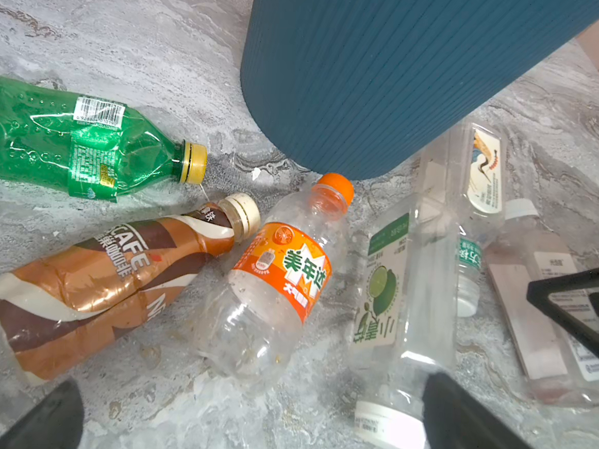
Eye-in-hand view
- Give the straight-line distance between the crushed green bottle at (x=79, y=144) and the tool tip.
- 20.2cm
- Under 15cm from my fingertips to the brown bottle at (x=79, y=297)?
- yep
- Compute the lateral displacement of the orange-label bottle at (x=285, y=258) from the center of the fingertips.
- right: 2.2cm
- how much further does the gripper need to advance to be level with the orange-label bottle at (x=285, y=258)
- 11.4cm
